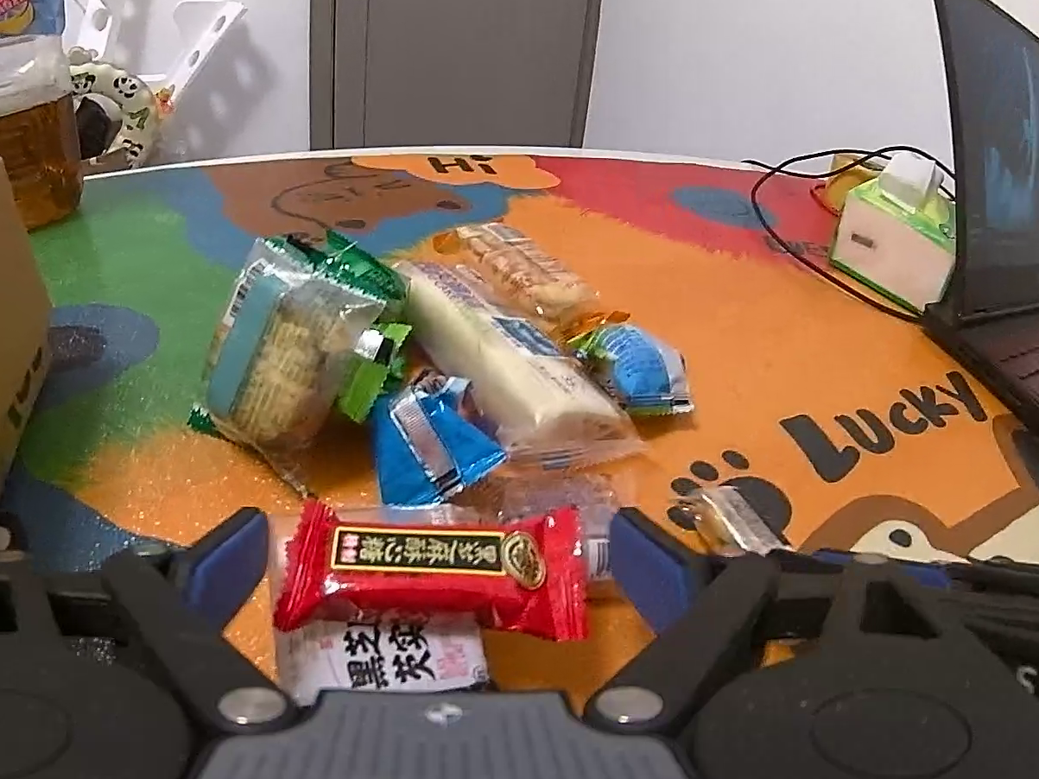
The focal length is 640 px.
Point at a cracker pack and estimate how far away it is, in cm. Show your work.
Position in the image: (284, 351)
Endpoints: (234, 441), (321, 273)
Size in the image = sqrt((321 - 234)**2 + (441 - 273)**2) = 189 px
Real size ~ 6.3 cm
Depth = focal length * real size / size in the image = 640 * 6.3 / 189 = 21.3 cm
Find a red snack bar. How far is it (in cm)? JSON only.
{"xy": [431, 571], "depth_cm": 13.3}
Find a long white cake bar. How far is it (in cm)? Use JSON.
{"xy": [509, 359], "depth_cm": 22.9}
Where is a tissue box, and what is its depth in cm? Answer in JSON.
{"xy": [893, 238], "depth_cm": 35.1}
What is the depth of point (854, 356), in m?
0.304
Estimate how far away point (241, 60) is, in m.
1.611
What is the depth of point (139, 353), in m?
0.269
